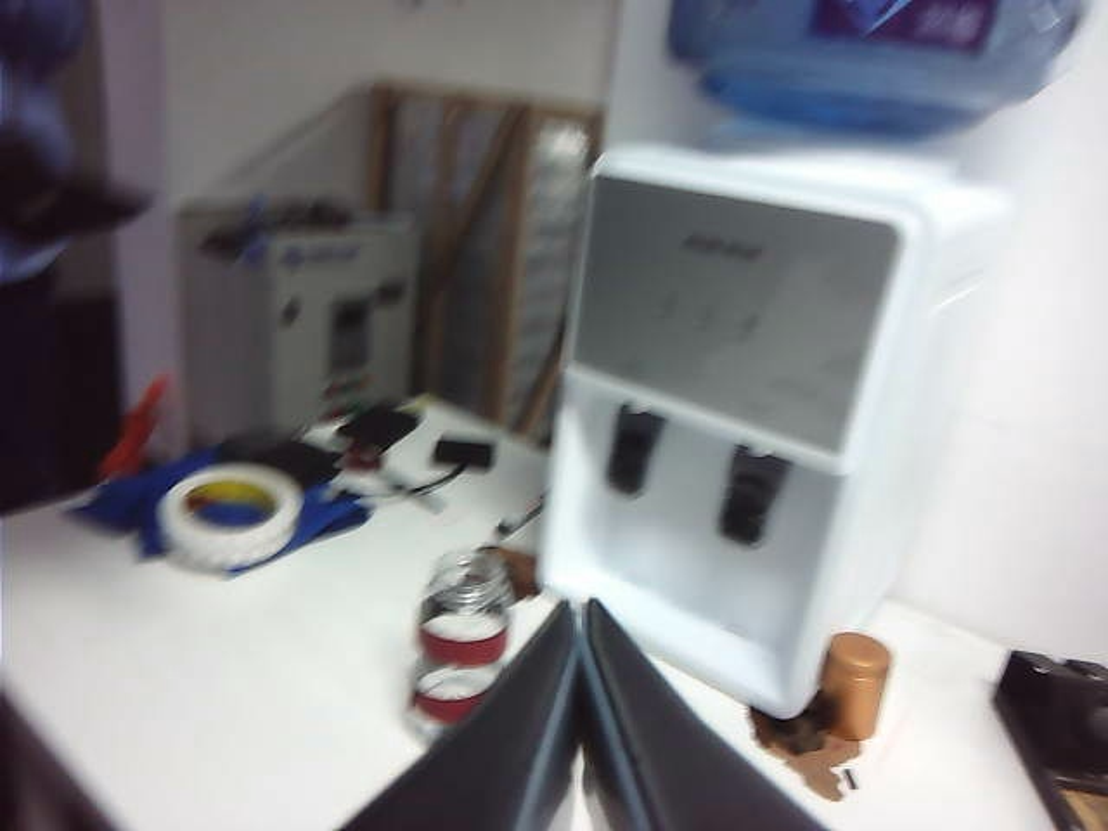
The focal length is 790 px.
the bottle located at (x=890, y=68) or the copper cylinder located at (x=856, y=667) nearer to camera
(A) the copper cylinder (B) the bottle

(B) the bottle

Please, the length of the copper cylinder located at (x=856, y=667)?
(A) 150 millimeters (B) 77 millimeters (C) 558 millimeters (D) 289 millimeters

(B) 77 millimeters

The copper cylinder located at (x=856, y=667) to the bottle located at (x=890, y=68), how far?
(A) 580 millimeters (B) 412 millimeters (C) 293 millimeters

(B) 412 millimeters

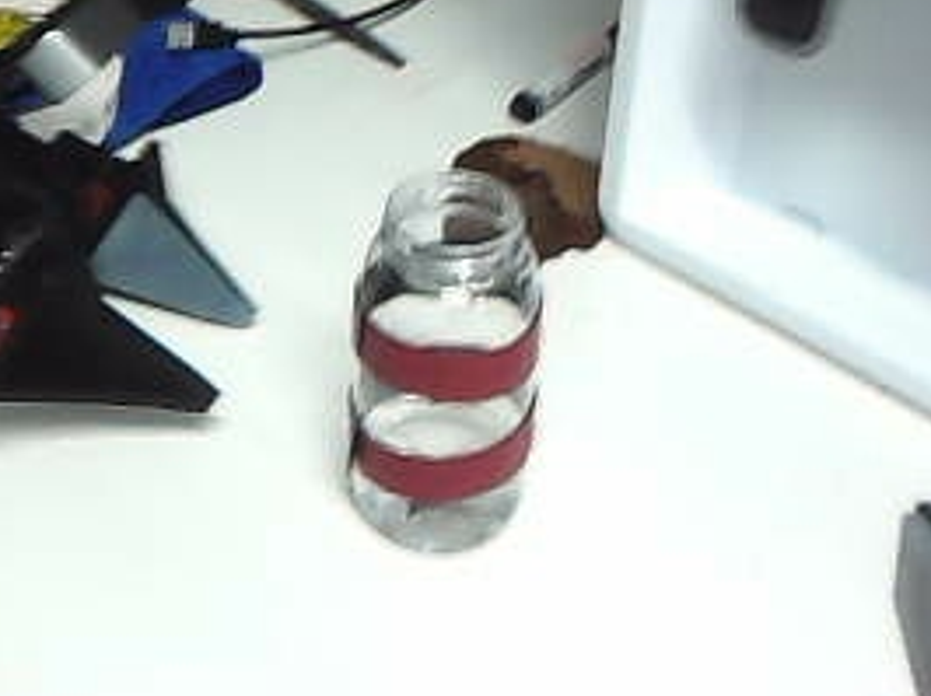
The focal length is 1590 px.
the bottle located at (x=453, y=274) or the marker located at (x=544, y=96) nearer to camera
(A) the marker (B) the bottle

(B) the bottle

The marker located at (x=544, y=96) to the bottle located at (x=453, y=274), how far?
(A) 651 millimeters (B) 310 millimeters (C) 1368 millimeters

(B) 310 millimeters

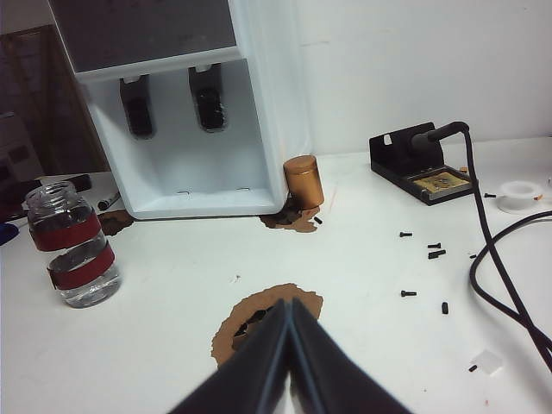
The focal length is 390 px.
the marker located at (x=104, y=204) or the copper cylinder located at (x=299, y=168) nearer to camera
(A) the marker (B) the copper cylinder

(B) the copper cylinder

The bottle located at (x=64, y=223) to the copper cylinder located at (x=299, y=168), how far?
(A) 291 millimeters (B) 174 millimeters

(A) 291 millimeters

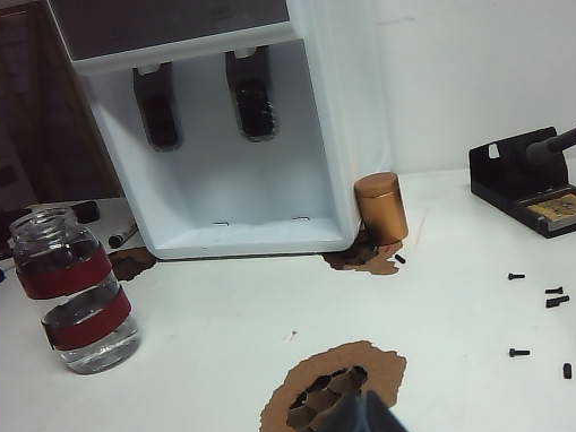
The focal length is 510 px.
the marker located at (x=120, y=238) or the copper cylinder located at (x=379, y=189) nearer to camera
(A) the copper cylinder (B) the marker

(A) the copper cylinder

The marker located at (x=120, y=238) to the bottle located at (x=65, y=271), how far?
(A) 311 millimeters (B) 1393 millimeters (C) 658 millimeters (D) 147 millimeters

(A) 311 millimeters

